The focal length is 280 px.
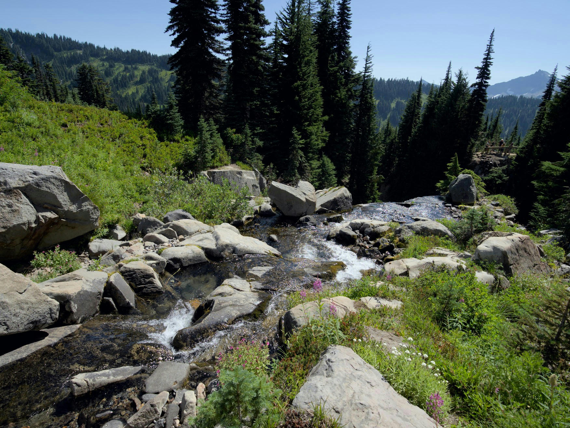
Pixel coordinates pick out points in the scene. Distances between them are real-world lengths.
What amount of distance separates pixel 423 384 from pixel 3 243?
32.4 feet

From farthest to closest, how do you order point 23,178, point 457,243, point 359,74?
point 359,74 → point 457,243 → point 23,178

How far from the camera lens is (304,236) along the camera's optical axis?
1440 centimetres

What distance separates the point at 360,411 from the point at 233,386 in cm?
141

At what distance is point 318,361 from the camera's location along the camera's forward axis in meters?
4.05

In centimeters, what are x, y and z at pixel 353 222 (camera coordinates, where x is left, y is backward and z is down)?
(-374, -1530, 47)

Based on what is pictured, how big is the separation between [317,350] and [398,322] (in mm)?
2055

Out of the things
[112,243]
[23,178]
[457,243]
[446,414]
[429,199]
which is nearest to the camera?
[446,414]

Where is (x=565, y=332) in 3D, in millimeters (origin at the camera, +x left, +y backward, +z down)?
(-3894, -3943, 1634)

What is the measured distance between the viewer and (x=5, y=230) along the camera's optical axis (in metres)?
6.92

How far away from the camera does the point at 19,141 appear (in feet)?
38.7

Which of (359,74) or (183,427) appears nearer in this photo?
(183,427)

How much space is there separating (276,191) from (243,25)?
643 inches

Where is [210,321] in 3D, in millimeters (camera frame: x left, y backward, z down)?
(1817, -6748, 2623)

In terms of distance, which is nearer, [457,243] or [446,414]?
[446,414]

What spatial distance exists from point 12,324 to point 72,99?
71.9 metres

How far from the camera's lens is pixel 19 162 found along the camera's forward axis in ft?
31.6

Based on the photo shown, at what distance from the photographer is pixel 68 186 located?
8.25 metres

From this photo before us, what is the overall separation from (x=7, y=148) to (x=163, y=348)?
36.6 ft

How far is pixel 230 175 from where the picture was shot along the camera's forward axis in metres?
18.8

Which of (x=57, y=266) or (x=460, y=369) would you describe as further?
(x=57, y=266)

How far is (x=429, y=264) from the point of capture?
844 centimetres

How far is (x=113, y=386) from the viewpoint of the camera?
4977 mm
